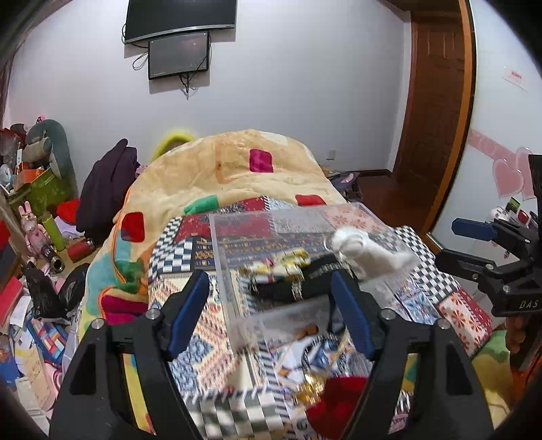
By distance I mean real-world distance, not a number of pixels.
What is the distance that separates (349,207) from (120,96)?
150.2 centimetres

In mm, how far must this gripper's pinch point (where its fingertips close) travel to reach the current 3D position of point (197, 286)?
51

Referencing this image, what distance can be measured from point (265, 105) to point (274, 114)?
106mm

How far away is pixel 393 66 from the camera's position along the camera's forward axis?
136.8cm

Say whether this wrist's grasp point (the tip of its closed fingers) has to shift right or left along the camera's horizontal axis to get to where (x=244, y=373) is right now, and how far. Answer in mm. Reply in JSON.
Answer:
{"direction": "left", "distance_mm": 28}

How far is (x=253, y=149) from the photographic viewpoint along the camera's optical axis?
2.263 feet

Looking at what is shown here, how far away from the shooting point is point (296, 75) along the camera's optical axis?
4.137 ft

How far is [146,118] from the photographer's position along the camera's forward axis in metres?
1.102

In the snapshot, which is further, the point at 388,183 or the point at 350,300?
the point at 388,183

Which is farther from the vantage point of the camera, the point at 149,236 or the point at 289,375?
the point at 149,236

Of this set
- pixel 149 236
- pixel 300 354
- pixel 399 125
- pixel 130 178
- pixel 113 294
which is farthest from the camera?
pixel 399 125

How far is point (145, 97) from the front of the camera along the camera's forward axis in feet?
3.326

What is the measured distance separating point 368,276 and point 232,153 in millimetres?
578

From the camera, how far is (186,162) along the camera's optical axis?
63.2cm

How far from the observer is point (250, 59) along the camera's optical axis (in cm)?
110.0

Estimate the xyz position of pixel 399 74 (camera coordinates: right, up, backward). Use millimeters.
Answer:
(1311, 1477, -1435)

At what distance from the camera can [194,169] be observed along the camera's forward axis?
2.057 ft

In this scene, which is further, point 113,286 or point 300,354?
point 113,286

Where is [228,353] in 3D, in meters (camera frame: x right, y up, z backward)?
(-0.047, -0.147, -0.188)

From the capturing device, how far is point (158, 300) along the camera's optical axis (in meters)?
0.230

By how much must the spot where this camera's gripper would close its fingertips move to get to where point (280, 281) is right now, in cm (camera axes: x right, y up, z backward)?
(0.9, -2.2, -5.2)

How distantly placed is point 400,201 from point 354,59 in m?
1.369

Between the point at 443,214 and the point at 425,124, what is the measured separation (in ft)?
3.430

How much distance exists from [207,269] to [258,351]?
0.140 m

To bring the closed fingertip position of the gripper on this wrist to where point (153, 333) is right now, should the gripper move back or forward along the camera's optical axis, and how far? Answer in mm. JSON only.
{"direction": "back", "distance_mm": 71}

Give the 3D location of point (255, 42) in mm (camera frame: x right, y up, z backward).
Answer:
(-106, 1193, -1028)

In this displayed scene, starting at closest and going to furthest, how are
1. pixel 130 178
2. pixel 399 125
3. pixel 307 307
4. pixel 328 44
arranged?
pixel 307 307 < pixel 130 178 < pixel 328 44 < pixel 399 125
